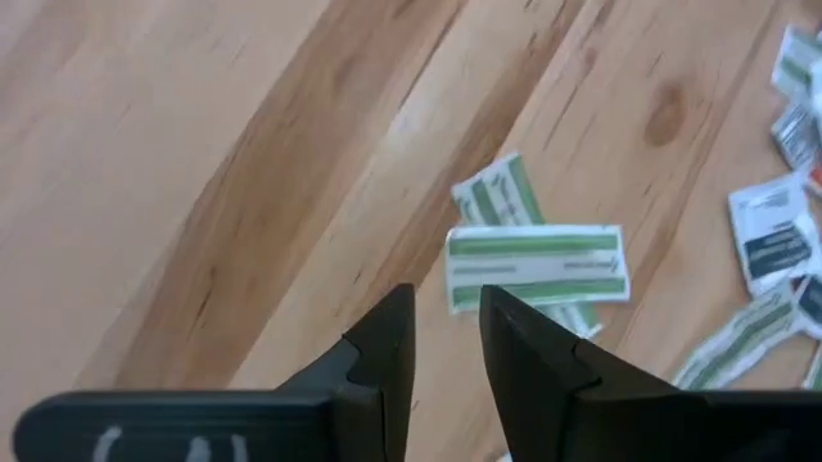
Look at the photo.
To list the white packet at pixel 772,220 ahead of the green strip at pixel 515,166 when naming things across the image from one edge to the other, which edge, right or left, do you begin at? right
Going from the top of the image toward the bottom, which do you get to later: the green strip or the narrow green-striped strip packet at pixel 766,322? the narrow green-striped strip packet
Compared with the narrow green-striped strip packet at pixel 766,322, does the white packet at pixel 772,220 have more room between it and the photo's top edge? no
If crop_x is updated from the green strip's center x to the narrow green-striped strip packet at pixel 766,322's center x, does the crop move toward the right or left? right
